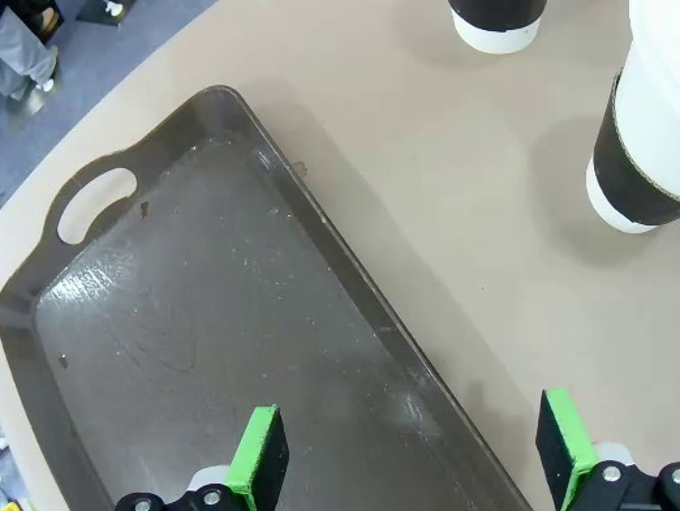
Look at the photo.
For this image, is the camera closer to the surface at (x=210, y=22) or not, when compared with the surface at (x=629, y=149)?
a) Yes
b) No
b) No
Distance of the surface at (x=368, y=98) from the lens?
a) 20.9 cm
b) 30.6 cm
b) 30.6 cm
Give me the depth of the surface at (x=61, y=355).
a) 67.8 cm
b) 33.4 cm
b) 33.4 cm
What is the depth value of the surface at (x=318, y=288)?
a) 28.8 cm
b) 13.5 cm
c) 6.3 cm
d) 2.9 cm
a) 28.8 cm
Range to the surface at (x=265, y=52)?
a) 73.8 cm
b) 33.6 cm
b) 33.6 cm
